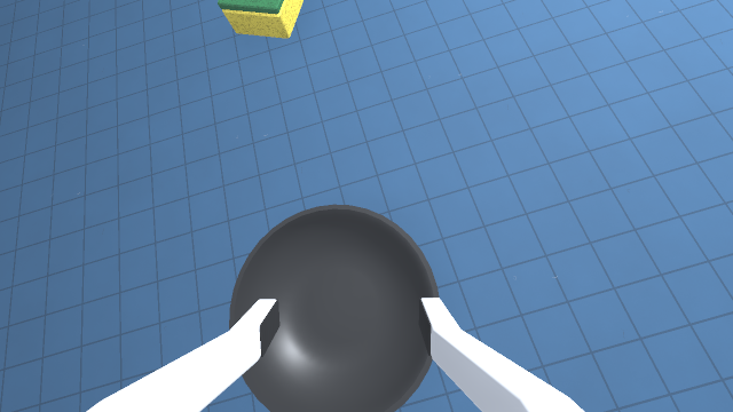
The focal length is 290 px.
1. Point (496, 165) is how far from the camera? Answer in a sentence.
Its depth is about 219 millimeters.
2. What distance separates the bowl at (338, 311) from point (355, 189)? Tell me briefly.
Approximately 91 millimeters.
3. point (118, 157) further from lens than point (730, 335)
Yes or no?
Yes
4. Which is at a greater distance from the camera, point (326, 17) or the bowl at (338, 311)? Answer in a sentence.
I think point (326, 17).
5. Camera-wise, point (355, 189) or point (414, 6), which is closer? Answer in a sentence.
Point (355, 189) sits closer.
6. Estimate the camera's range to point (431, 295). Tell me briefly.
Close to 168 millimeters.
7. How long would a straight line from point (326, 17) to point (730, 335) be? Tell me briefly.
About 381 millimeters apart.
